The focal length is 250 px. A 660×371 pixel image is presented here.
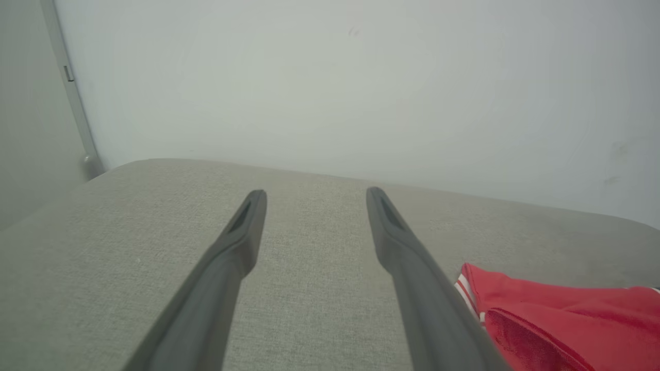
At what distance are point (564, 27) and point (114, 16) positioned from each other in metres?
0.966

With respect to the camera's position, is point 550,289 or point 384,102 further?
point 384,102

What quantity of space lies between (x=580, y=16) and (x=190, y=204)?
81.6 centimetres

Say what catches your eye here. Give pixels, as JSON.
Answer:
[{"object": "garment", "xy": [557, 319]}]

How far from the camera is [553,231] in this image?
1.253ft

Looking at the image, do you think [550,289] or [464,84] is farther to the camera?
[464,84]

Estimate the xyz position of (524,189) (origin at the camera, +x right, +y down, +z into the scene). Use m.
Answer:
(0.530, 0.038, 0.673)

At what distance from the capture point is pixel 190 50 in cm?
55.7

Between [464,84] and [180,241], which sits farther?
[464,84]

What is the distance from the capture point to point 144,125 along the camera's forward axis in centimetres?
64.8

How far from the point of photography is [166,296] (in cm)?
21.6

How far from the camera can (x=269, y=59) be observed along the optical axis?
557mm

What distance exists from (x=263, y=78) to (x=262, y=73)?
10 mm

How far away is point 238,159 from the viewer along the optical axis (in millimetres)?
673

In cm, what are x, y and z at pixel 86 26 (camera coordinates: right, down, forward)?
(-55.0, -34.0, 54.1)

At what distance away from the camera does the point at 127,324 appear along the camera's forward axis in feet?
0.628

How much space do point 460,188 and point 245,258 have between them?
27.85 inches

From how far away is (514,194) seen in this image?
680mm
